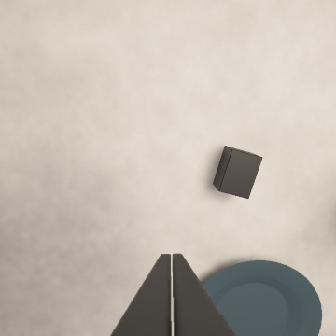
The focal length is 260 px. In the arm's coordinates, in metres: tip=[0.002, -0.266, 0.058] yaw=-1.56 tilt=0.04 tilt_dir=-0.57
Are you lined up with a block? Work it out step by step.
Block: pixel (237, 172)
Going straight down, the gripper lands at: (167, 184)
Offset right in the image ≈ 0.064 m
Offset up in the image ≈ 0.018 m
Image right, in the arm's axes = (cos(yaw), sin(yaw)) = (cos(-1.56), sin(-1.56)) = (0.011, -1.000)
Image up, in the arm's axes = (-sin(yaw), cos(yaw)) = (1.000, 0.011)
Move = offset right × image right + offset up × image up = 0.064 × (0.011, -1.000) + 0.018 × (1.000, 0.011) = (0.019, -0.064) m
Goal = tip + move = (0.002, -0.266) + (0.019, -0.064) = (0.021, -0.330) m
Distance to move = √(0.019² + (-0.064)²) = 0.067 m
Lined up (within 0.02 m)? 0.067 ≥ 0.02, so no
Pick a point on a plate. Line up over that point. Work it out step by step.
Plate: pixel (266, 299)
Going straight down, the gripper lands at: (167, 184)
Offset right in the image ≈ 0.112 m
Offset up in the image ≈ -0.137 m
Image right, in the arm's axes = (cos(yaw), sin(yaw)) = (cos(-1.56), sin(-1.56)) = (0.011, -1.000)
Image up, in the arm's axes = (-sin(yaw), cos(yaw)) = (1.000, 0.011)
Move = offset right × image right + offset up × image up = 0.112 × (0.011, -1.000) + (-0.137) × (1.000, 0.011) = (-0.136, -0.114) m
Goal = tip + move = (0.002, -0.266) + (-0.136, -0.114) = (-0.134, -0.380) m
Distance to move = √((-0.136)² + (-0.114)²) = 0.177 m
Lined up already (within 0.02 m)? 0.177 ≥ 0.02, so no
